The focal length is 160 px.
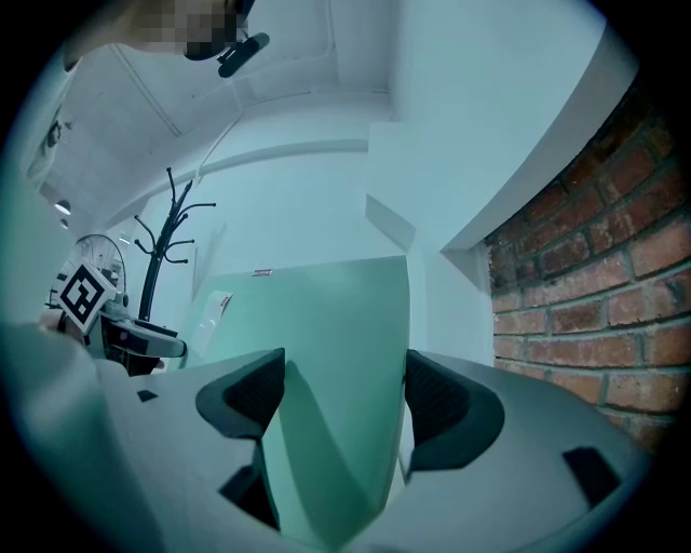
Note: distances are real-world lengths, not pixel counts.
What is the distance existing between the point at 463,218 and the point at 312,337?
1.283 ft

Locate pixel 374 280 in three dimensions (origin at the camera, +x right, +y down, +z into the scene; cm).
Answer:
(2.0, 0.5, 10.9)

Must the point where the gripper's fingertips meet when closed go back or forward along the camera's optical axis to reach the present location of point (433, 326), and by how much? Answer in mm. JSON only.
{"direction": "forward", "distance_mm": 275}

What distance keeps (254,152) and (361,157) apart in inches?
27.24

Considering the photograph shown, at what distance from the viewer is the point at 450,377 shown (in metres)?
0.052

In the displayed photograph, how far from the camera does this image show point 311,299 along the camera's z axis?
4.59 inches

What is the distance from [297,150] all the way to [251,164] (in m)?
0.331

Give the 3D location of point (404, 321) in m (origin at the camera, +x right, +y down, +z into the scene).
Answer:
(0.036, 0.029, 0.093)

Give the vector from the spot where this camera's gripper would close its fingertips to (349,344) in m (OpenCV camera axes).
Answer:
(0.010, -0.010, -0.011)

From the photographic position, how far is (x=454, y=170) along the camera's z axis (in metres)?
0.321

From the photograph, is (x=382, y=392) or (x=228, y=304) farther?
(x=228, y=304)

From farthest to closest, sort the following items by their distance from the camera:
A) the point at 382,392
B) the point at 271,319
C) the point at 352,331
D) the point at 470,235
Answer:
1. the point at 470,235
2. the point at 271,319
3. the point at 352,331
4. the point at 382,392

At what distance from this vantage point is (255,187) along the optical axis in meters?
0.795

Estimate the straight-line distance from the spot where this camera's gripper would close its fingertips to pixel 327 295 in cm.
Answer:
3.8

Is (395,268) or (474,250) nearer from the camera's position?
(395,268)

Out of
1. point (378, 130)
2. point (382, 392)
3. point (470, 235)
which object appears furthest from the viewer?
point (378, 130)

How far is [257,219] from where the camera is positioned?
2.364 feet

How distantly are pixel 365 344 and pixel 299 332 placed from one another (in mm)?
46

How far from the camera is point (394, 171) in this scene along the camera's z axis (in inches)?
21.59

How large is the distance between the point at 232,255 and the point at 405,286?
2.640 ft

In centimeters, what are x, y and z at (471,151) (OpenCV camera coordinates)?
(26.9, -25.7, 24.5)

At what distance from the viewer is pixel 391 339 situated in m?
0.089

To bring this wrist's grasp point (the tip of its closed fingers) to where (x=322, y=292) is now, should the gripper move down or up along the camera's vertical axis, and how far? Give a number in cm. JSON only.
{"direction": "up", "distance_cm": 3.9}

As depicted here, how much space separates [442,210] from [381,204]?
194 millimetres

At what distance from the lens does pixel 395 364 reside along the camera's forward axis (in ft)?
0.266

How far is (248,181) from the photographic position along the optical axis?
0.818 metres
